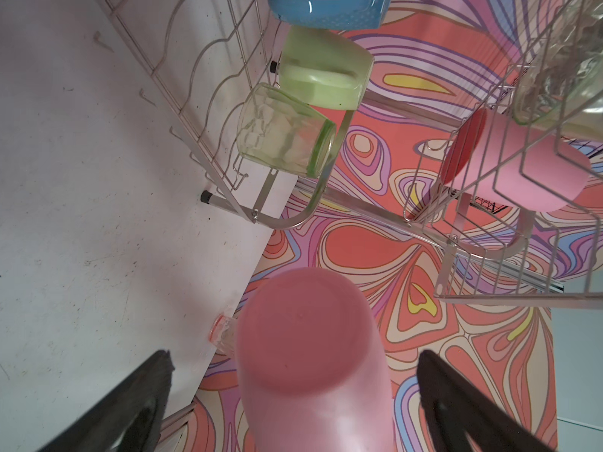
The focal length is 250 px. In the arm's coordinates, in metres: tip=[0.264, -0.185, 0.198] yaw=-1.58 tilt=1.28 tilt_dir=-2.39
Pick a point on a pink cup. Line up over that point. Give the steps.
Pink cup: at (546, 167)
Spot straight below the gripper: (292, 368)
Gap right in the picture: about 0.213 m
Gap up in the picture: about -0.089 m (as if seen from straight overhead; perspective puts the point's pixel above the landing spot)
Picture right, in the arm's axes = (cos(yaw), sin(yaw)) = (cos(-1.58), sin(-1.58)) = (-0.009, -1.000)
Picture up, in the arm's axes = (-sin(yaw), cos(yaw)) = (1.000, -0.009)
Move = gap right * picture right + gap up * picture up = 0.213 * (-0.009, -1.000) + (-0.089) * (1.000, -0.009) = (-0.091, -0.212) m
New position = tip + move = (0.264, -0.185) + (-0.091, -0.212) = (0.173, -0.397) m
Distance to move = sqrt((-0.091)^2 + (-0.212)^2) = 0.231 m
Already lined up (within 0.02 m)? 0.231 >= 0.02, so no
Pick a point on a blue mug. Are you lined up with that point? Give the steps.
Blue mug: at (333, 14)
Spot straight below the gripper: (292, 368)
Gap right in the picture: about 0.246 m
Gap up in the picture: about -0.048 m (as if seen from straight overhead; perspective puts the point's pixel above the landing spot)
Picture right, in the arm's axes = (cos(yaw), sin(yaw)) = (cos(-1.58), sin(-1.58)) = (-0.009, -1.000)
Picture up, in the arm's axes = (-sin(yaw), cos(yaw)) = (1.000, -0.009)
Move = gap right * picture right + gap up * picture up = 0.246 * (-0.009, -1.000) + (-0.048) * (1.000, -0.009) = (-0.050, -0.246) m
New position = tip + move = (0.264, -0.185) + (-0.050, -0.246) = (0.214, -0.431) m
Distance to move = sqrt((-0.050)^2 + (-0.246)^2) = 0.251 m
Lined up (within 0.02 m)? 0.251 >= 0.02, so no
